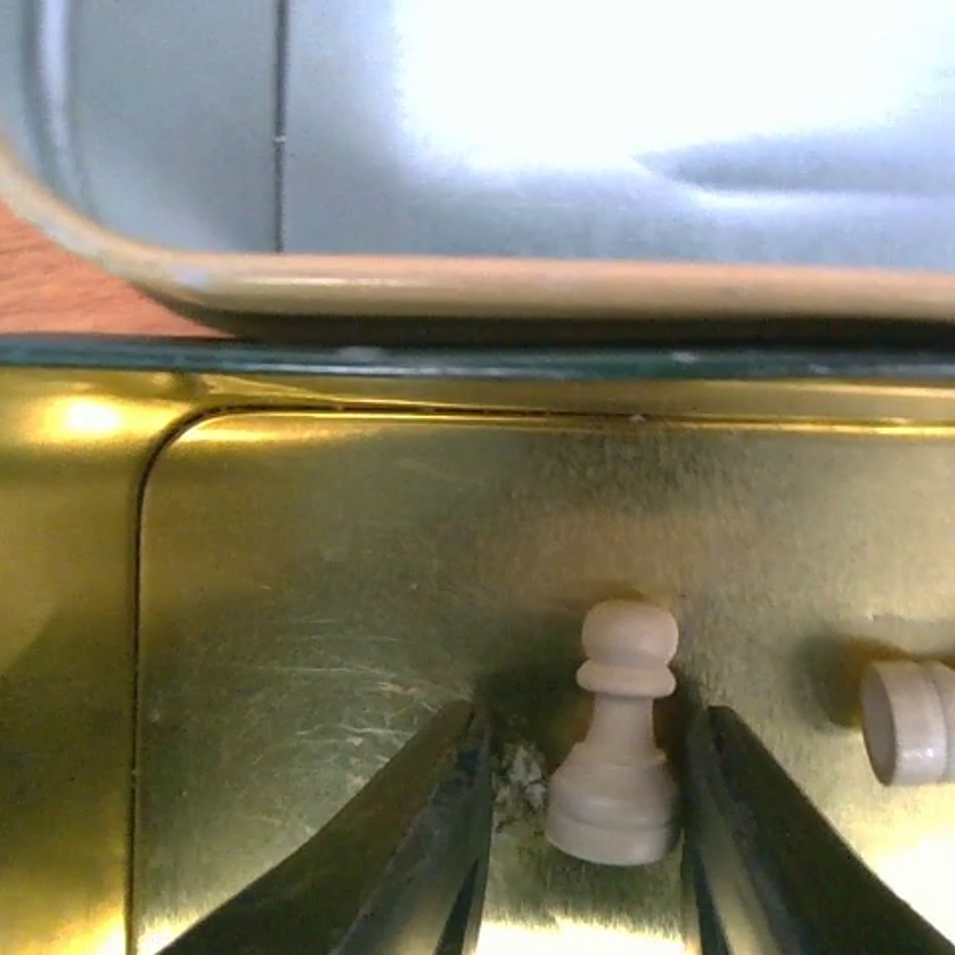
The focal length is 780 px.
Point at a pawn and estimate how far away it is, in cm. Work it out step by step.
Pixel: (613, 794)
Opposite edges: (611, 601), (611, 864)
Apparent size = 864 − 601 = 263 px
Actual size ≈ 2.9 cm
Distance from the camera = focal length × actual size ÷ apparent size = 780 × 2.9 ÷ 263 = 8.6 cm
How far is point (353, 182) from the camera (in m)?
0.10
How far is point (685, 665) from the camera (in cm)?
9.8
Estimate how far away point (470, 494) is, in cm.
9.9
